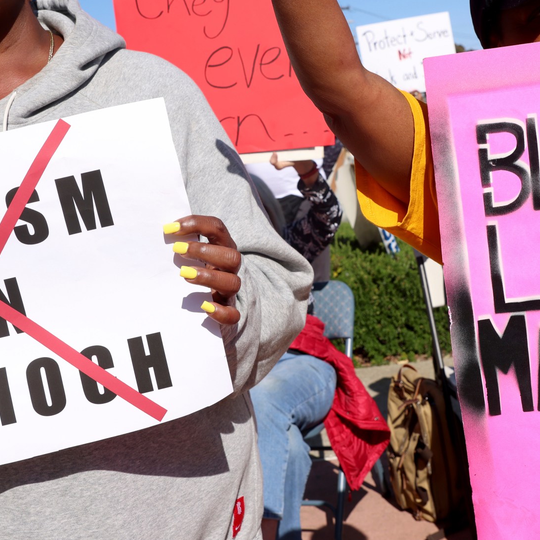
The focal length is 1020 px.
**Question:** The tan backpack and the yellow shirt sleeve: which is further from the camera?
**Answer:** the tan backpack

